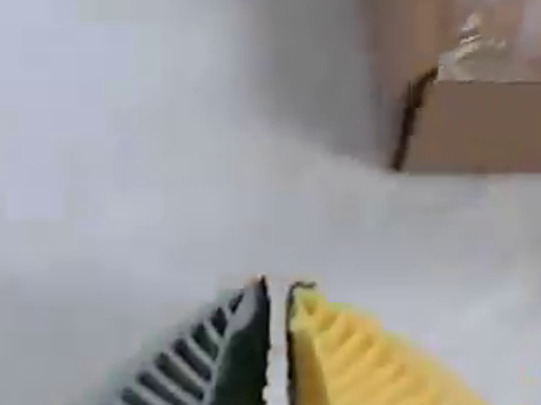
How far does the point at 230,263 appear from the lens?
0.636 feet

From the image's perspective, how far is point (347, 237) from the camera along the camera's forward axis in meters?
0.20

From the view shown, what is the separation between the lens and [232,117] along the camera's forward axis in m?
0.21

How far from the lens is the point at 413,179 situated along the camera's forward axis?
202mm

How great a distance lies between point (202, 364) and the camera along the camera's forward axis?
0.10 m

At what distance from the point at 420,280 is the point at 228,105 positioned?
6.8 centimetres

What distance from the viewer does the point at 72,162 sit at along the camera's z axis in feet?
0.67

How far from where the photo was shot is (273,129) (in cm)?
20.7

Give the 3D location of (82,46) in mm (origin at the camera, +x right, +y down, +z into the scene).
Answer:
(-51, -43, 216)

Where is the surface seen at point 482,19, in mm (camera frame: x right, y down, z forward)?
(61, -52, 218)

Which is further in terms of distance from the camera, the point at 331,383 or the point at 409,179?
the point at 409,179

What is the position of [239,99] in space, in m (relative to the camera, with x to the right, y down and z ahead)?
(-0.008, -0.028, 0.210)

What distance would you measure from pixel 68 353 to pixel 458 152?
0.350 feet

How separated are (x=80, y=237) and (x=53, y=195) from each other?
0.044ft

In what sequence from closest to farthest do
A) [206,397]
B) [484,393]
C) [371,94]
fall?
[206,397]
[484,393]
[371,94]

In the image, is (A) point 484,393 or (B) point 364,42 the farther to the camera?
(B) point 364,42

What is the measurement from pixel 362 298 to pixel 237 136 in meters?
0.05

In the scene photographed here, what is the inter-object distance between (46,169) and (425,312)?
3.96 inches

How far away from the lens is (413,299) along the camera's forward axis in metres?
0.19

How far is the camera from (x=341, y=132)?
0.21 m

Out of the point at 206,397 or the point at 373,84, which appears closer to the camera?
the point at 206,397

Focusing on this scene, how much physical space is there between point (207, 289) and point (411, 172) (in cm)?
6.0

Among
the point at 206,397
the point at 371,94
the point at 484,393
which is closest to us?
the point at 206,397
